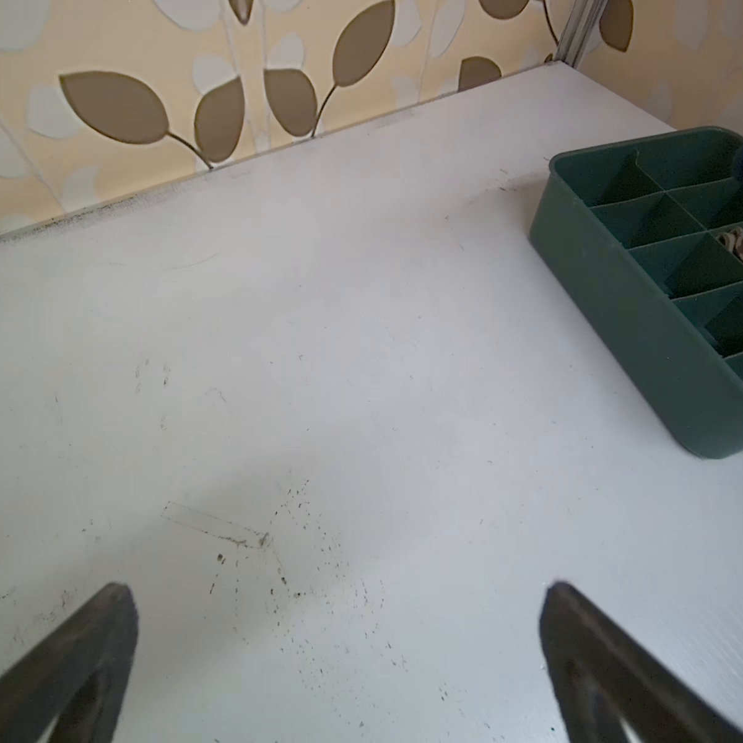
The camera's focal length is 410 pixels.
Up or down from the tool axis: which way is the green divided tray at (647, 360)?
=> down
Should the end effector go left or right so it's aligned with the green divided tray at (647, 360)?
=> right
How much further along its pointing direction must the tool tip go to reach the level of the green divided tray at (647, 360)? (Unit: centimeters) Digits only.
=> 26.8
